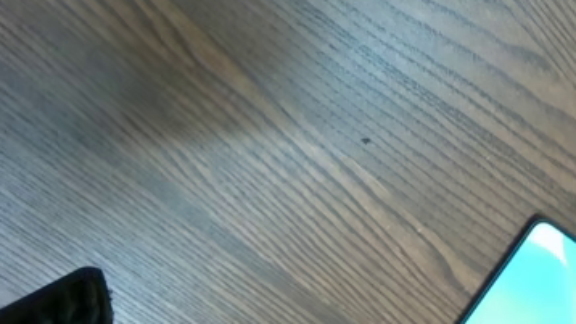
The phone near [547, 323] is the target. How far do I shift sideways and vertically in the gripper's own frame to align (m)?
Move the gripper 0.122 m right and 0.209 m down.
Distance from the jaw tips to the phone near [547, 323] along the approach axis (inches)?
7.2 in ahead.
